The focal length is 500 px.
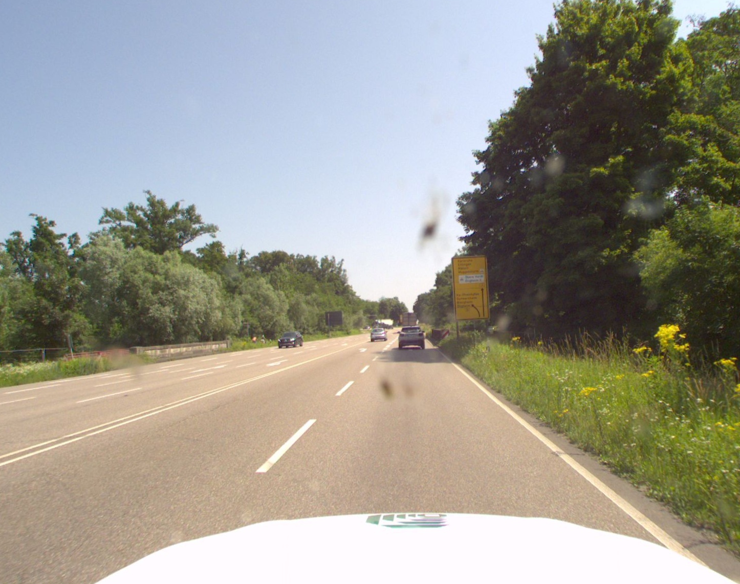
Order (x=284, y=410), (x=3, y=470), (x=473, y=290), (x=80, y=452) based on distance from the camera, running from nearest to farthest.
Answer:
(x=3, y=470)
(x=80, y=452)
(x=284, y=410)
(x=473, y=290)

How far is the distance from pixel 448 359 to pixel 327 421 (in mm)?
14843

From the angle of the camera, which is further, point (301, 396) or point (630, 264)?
point (630, 264)

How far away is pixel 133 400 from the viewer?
12.9 metres

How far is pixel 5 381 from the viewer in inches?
995

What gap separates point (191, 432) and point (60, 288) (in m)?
37.3

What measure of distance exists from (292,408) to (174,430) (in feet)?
7.84

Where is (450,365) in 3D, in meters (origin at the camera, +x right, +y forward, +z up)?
(3.20, 19.16, -2.87)

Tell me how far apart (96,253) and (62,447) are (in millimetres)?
55731

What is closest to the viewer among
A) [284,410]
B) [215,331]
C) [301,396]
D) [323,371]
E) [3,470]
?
[3,470]

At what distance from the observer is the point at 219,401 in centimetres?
1119

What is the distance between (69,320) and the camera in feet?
129

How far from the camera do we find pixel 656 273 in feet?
56.1

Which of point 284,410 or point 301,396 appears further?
point 301,396

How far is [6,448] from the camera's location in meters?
7.51

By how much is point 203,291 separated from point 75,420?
2230 inches

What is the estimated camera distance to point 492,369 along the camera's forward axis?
582 inches

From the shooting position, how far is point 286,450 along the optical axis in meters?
6.22

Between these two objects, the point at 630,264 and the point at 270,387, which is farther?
the point at 630,264

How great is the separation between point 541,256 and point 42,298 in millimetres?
35349

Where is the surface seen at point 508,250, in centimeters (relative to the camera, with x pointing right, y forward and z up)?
(815, 2857, 235)

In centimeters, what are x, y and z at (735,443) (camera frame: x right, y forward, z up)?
(337, 427, -137)

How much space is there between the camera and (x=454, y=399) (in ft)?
33.5
